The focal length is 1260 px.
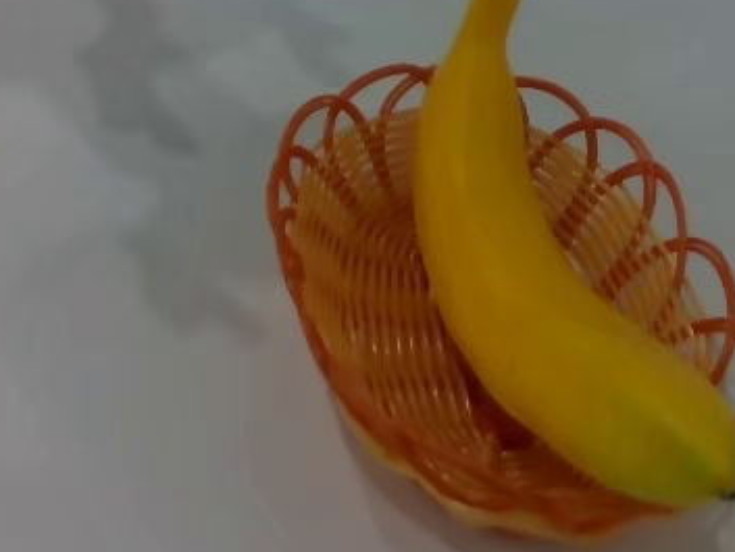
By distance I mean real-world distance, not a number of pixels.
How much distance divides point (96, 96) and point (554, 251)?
7.92 inches

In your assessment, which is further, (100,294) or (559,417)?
(100,294)

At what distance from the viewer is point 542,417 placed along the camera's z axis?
31.6 cm

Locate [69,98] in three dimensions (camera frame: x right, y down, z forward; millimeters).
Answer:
(-111, -66, 464)

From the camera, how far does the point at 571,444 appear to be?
31.0 centimetres

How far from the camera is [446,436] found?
13.68 inches

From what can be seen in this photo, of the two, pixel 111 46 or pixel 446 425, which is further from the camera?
pixel 111 46

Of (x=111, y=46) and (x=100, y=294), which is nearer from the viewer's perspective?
(x=100, y=294)

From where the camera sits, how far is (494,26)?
0.40 metres

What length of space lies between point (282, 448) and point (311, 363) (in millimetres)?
33

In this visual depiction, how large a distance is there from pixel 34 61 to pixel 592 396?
275 mm

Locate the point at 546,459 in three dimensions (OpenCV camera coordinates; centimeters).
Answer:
(4.8, 4.9, 34.6)

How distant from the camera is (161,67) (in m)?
0.48

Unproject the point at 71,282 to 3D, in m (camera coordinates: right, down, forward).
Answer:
(-0.092, 0.002, 0.395)

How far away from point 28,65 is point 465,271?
0.22 metres

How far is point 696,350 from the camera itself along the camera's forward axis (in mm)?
351

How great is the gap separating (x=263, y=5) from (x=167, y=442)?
0.23m

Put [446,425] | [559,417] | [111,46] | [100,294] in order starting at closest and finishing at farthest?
[559,417]
[446,425]
[100,294]
[111,46]

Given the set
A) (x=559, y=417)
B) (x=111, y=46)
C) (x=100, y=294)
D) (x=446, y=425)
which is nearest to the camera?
(x=559, y=417)

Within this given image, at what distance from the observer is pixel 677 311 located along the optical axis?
362 mm

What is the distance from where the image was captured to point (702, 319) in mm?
360

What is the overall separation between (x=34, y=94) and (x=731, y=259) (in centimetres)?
25.5

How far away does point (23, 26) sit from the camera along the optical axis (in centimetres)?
49.7
